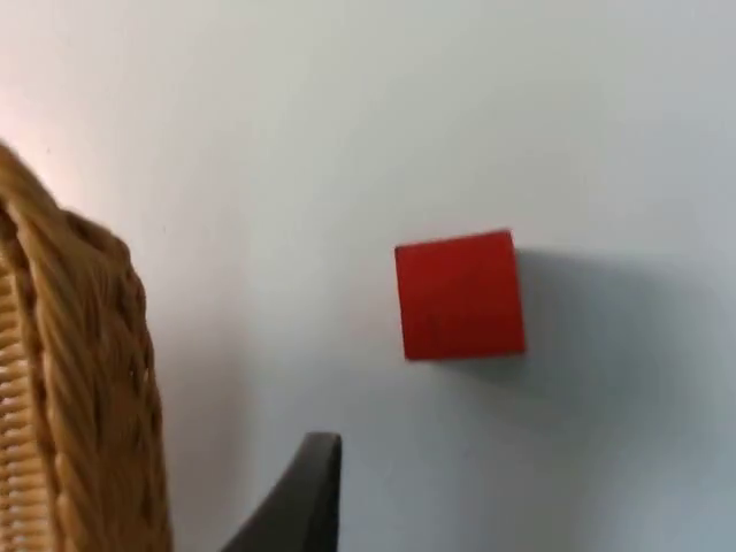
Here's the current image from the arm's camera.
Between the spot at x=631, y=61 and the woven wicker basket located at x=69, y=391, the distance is 28 cm.
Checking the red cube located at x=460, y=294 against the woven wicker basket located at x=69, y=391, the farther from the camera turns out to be the red cube.
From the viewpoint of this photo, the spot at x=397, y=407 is 33 cm away.
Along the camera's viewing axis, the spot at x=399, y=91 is 35 cm out.
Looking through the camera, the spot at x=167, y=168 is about 38 cm away.
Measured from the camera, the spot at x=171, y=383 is 37 cm away.
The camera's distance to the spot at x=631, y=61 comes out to 33 cm.
